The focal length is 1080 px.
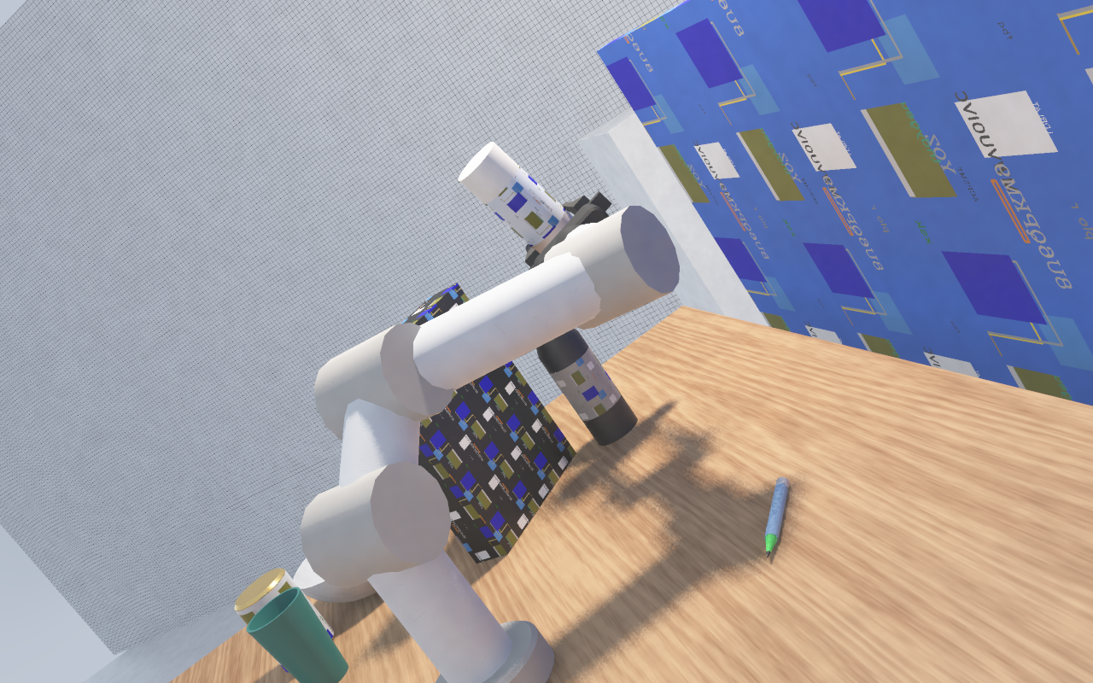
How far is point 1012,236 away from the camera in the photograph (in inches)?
38.12

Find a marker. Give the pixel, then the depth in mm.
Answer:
[776,514], 936 mm

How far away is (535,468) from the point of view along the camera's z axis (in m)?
1.329

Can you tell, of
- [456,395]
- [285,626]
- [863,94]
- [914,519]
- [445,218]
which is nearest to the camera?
[914,519]

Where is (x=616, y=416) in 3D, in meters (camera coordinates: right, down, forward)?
(0.088, 0.093, 1.346)

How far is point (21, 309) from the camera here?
468.7 cm

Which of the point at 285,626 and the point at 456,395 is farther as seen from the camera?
the point at 456,395

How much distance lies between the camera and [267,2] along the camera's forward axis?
3.627 metres

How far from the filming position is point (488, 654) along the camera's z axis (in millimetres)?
934

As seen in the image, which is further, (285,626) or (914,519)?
(285,626)

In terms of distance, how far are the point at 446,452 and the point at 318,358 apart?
3.144 meters

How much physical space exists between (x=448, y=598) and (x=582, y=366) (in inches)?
18.39

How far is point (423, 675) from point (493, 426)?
0.317 meters

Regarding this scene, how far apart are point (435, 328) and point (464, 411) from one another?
12.02 inches

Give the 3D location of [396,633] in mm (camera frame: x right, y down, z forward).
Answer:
(-172, 335, 1236)

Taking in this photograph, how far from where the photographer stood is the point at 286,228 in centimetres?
402.8

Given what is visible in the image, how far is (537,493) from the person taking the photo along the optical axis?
131.6 centimetres

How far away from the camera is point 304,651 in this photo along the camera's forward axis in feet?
3.916
